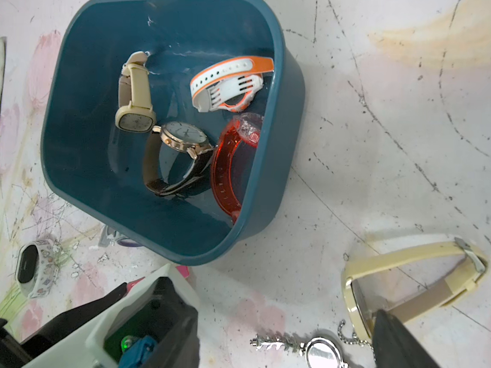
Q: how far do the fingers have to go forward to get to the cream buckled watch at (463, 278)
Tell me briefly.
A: 2.1 inches along the approach axis.
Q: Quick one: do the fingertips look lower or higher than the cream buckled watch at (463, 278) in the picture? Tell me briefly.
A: The fingertips are lower in the picture.
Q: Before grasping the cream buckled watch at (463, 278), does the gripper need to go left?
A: no
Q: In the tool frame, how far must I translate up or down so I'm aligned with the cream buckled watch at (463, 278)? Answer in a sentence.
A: It's 1.2 inches down in the gripper's frame.
